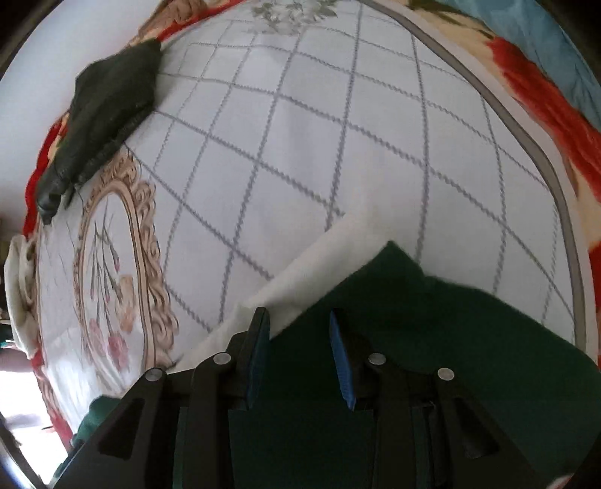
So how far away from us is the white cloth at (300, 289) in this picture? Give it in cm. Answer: 12.6 centimeters
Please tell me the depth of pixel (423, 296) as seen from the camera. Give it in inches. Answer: 4.5 inches
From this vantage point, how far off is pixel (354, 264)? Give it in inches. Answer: 4.9 inches
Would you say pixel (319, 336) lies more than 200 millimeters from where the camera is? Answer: nope
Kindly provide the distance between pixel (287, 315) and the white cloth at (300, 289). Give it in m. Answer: 0.016 meters
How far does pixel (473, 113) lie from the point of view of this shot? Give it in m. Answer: 0.121 meters
